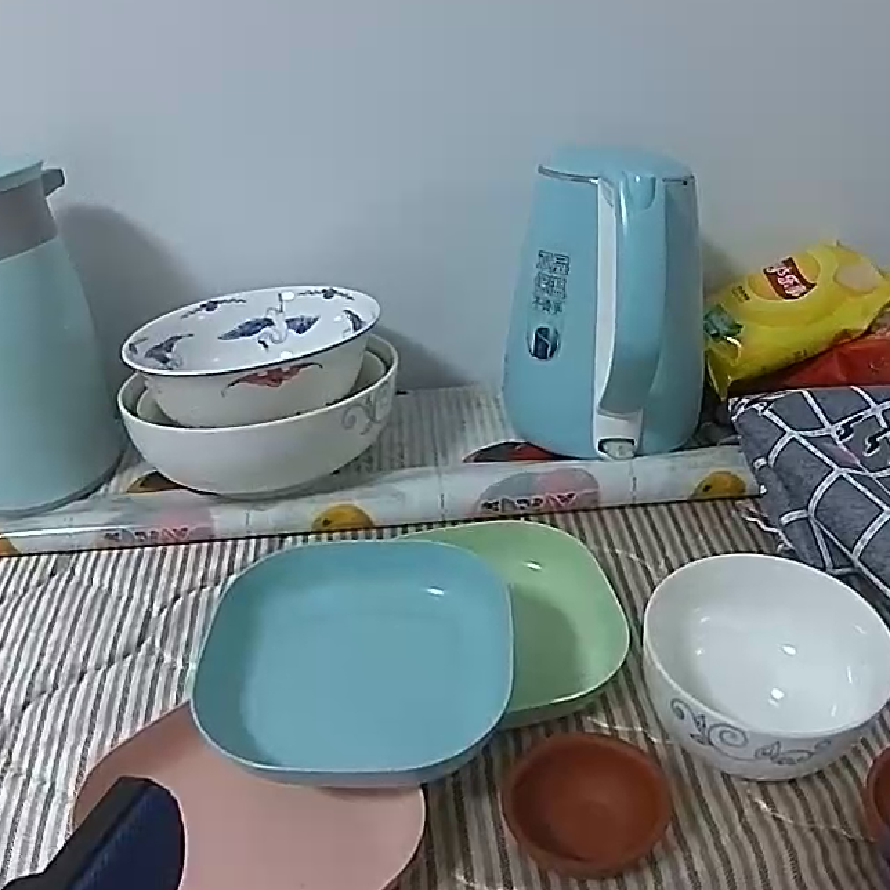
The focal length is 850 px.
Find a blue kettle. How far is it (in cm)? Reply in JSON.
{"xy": [611, 365], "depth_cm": 49.5}
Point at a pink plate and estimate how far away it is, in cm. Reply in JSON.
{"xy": [281, 864], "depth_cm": 33.6}
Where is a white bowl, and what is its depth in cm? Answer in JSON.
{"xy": [773, 665], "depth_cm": 42.5}
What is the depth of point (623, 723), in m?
0.42
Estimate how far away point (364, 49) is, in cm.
53.6
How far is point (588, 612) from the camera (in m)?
0.47
